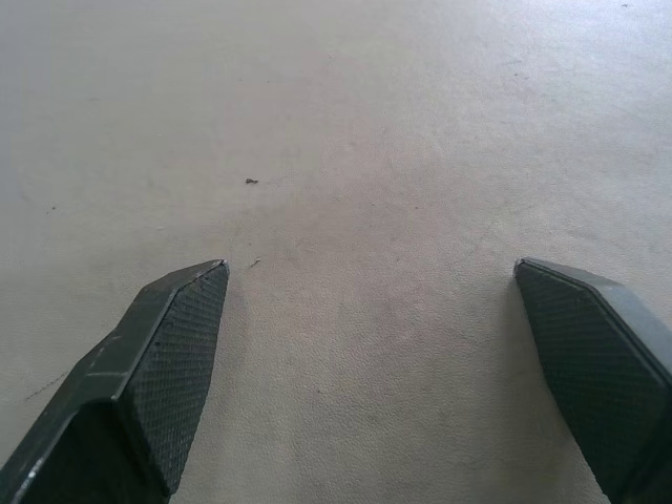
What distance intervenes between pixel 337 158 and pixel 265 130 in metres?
0.03

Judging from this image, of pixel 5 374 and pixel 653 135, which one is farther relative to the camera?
pixel 653 135

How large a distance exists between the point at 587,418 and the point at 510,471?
0.068ft

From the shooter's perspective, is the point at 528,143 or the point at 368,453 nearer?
the point at 368,453

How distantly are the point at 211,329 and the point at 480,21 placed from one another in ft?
0.51

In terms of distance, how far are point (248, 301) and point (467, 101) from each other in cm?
9.8

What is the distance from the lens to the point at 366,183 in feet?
0.40

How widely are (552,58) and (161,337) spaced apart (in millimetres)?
158

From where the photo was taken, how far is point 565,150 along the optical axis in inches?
4.93

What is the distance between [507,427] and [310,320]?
0.05 meters

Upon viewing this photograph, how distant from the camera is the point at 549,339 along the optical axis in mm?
82

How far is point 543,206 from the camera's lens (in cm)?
11.6

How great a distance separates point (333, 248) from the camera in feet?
0.37

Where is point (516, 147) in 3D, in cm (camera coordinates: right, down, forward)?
(5.6, -3.3, 12.7)

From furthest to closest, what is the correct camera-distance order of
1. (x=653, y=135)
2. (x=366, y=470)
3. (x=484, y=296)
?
(x=653, y=135) → (x=484, y=296) → (x=366, y=470)

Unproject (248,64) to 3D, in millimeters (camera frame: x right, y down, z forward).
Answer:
(-33, -71, 154)

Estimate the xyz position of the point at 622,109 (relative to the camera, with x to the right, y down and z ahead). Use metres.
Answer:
(0.093, -0.047, 0.133)

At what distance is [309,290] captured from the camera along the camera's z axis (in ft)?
0.35

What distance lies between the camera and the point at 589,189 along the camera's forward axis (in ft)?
0.38

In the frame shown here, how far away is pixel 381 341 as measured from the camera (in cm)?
9.6

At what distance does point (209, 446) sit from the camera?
8.6 centimetres

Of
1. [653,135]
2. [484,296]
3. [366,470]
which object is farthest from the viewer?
[653,135]
